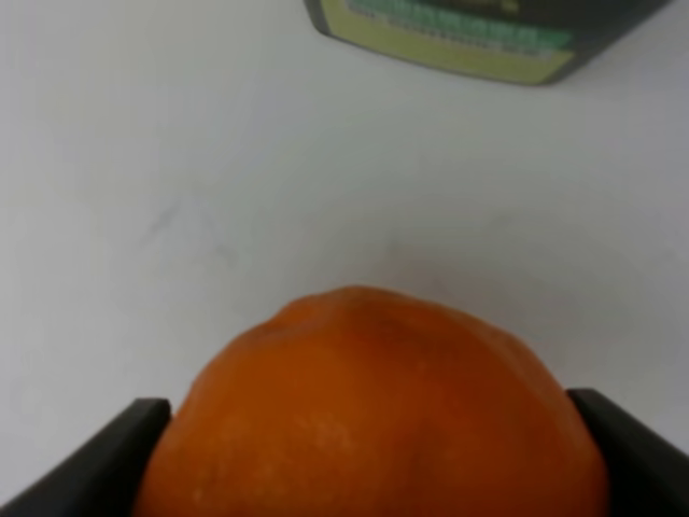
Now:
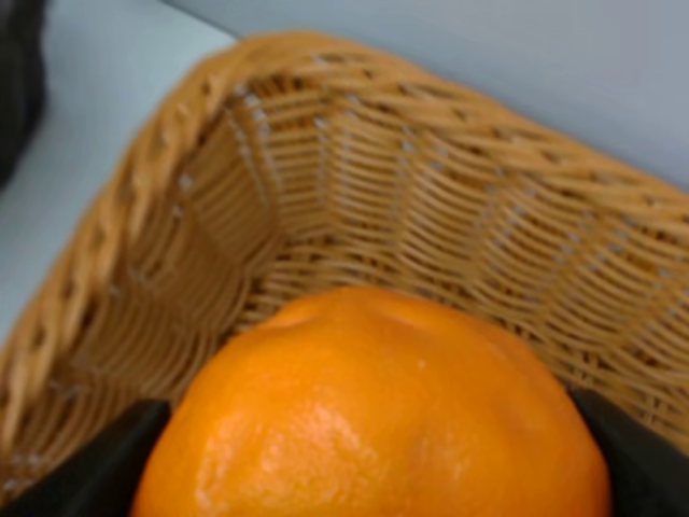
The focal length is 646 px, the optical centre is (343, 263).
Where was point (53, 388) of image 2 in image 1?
out of view
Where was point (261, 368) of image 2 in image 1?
moved
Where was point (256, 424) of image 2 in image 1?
moved
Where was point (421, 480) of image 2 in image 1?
moved
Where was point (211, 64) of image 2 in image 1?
out of view
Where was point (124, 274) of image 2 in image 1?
out of view
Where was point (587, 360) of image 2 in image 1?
out of view
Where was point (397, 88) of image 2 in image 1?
out of view
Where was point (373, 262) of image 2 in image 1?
out of view
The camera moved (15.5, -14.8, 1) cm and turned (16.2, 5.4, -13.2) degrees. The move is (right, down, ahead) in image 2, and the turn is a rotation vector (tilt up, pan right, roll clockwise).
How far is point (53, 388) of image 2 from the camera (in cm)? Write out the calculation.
Same point in image 1: out of view, so can't triangulate
Depth by eye ~ 13.9 cm
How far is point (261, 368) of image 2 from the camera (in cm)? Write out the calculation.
Same point in image 1: it moved, so can't triangulate
Depth by eye ~ 8.6 cm
